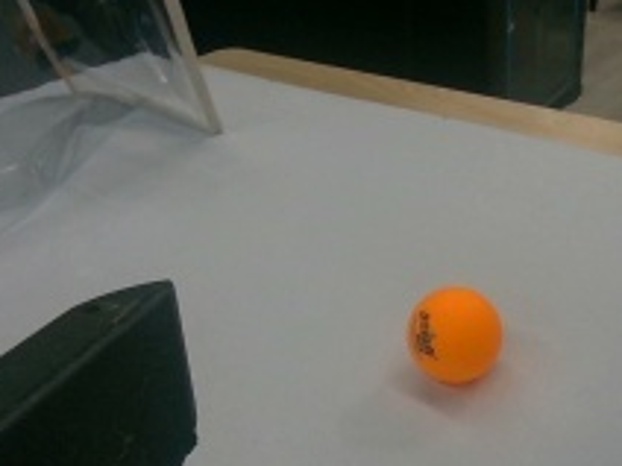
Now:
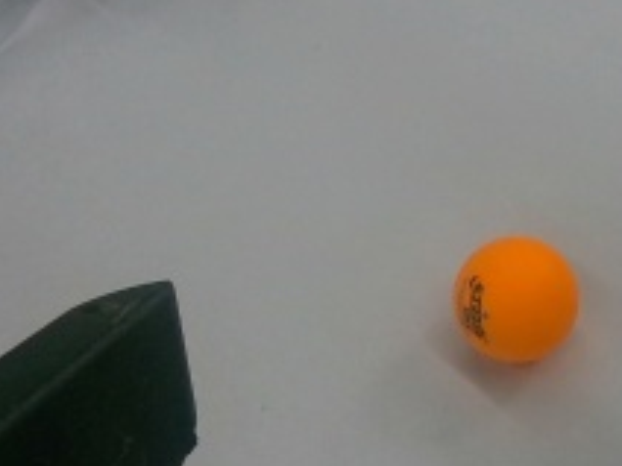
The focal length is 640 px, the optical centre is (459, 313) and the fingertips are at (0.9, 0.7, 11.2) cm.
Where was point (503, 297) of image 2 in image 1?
[445, 319]
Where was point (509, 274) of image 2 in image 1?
[448, 304]
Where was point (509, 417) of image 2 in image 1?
[460, 425]
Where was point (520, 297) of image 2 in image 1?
[458, 319]
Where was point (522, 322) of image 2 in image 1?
[463, 339]
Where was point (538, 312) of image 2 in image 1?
[474, 332]
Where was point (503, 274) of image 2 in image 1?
[444, 305]
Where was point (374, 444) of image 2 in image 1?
[348, 452]
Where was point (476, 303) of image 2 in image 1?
[425, 328]
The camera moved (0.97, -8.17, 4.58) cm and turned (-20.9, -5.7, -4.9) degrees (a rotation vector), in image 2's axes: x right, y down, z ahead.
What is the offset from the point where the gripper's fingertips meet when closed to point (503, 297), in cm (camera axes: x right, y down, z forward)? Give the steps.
Match in image 1: (445, 319)
Lens distortion: small
Without the rotation = (445, 319) rotated by (20.9, 5.7, 4.9) degrees = (521, 77)
Parallax in y = 77 - 297 = -220 px
Pixels from centre = 77 - 313 = -236 px
Depth = (focal length × move down - pixels from centre × move ahead) / parallax = (640 × (-8.17) - (-236) × 4.58) / (-220) = (-5228.8 - (-1080.88)) / (-220) = -4147.92 / (-220) = 18.9 cm
Right of the camera = (x - centre x) × depth / focal length = (503 - 459) × 18.9 / 640 = 1.3 cm
Down from the camera = (y - centre y) × depth / focal length = (297 - 313) × 18.9 / 640 = -0.5 cm
Offset = (right, down, depth) - fingertips = (1.3, -0.5, 18.9) - (0.9, 0.7, 11.2) = (0.4, -1.2, 7.7) cm
Is that point where the fingertips would close? no
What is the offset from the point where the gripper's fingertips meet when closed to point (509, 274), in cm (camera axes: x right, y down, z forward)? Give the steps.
Match in image 1: (448, 304)
Lens distortion: small
Without the rotation = (448, 304) rotated by (20.9, 5.7, 4.9) degrees = (526, 60)
Parallax in y = 60 - 274 = -214 px
Pixels from centre = 60 - 313 = -253 px
Depth = (focal length × move down - pixels from centre × move ahead) / parallax = (640 × (-8.17) - (-253) × 4.58) / (-214) = (-5228.8 - (-1158.74)) / (-214) = -4070.06 / (-214) = 19.0 cm
Right of the camera = (x - centre x) × depth / focal length = (509 - 459) × 19.0 / 640 = 1.5 cm
Down from the camera = (y - centre y) × depth / focal length = (274 - 313) × 19.0 / 640 = -1.2 cm
Offset = (right, down, depth) - fingertips = (1.5, -1.2, 19.0) - (0.9, 0.7, 11.2) = (0.6, -1.9, 7.8) cm
Is that point where the fingertips would close? no
